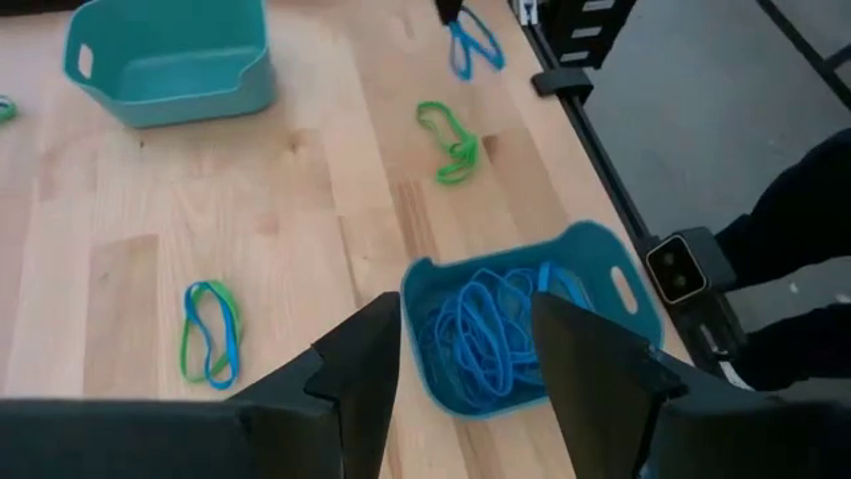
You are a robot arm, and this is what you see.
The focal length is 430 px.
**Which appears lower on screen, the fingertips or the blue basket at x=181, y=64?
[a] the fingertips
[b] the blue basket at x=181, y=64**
a

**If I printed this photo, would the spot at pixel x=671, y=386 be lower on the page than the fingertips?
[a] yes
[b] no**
a

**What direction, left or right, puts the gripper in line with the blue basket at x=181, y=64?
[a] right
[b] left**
b

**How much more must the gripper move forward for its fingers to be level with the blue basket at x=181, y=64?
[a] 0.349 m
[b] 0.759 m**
a

